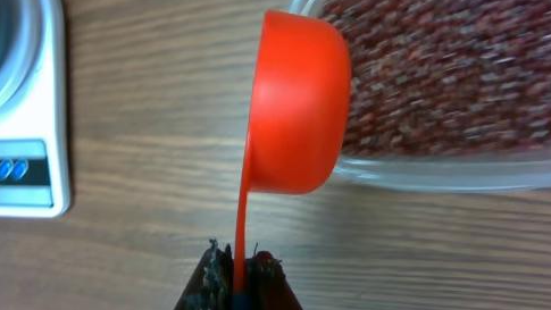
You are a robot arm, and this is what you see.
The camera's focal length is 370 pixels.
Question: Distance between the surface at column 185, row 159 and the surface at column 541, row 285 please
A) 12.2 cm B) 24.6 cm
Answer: B)

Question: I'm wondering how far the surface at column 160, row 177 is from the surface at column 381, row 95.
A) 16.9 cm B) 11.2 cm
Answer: A)

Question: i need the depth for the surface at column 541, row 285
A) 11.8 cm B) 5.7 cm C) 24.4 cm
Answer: C)

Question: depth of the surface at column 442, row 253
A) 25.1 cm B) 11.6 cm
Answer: A)

